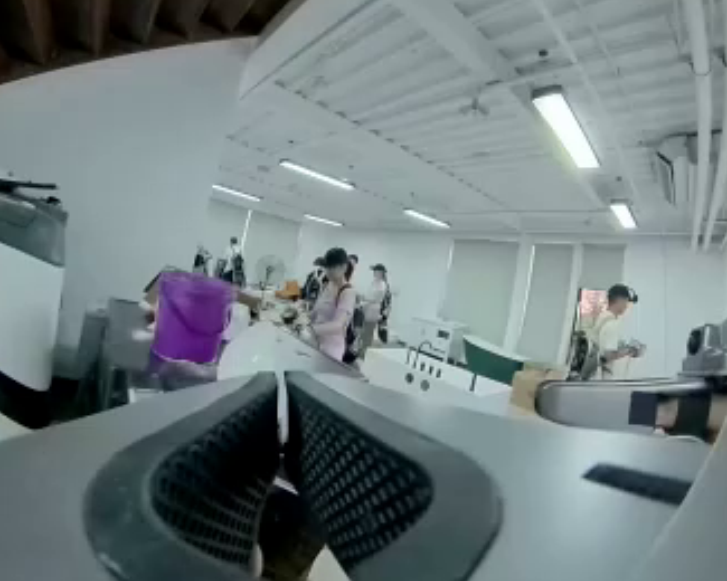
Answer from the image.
What's the as-the-crow-flies distance from the spot at [191, 320] to the spot at pixel [171, 363]?
Answer: About 92 millimetres
Under 300 millimetres from the camera, the spot at [191, 320]? Return a boolean.
Answer: False
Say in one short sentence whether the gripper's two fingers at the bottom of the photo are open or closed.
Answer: The gripper looks closed or nearly closed, with its fingertips close together.
Tell me if the spot at pixel [171, 363] is beyond 320 millimetres from the camera. Return a boolean.
Answer: True
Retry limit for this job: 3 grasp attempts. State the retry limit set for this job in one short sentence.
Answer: The retry limit is 3 grasp attempts.
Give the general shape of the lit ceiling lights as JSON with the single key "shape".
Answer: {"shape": "long rectangle"}
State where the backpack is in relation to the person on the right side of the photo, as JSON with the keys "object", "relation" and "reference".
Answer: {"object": "backpack", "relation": "on", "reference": "back of the person on the right"}
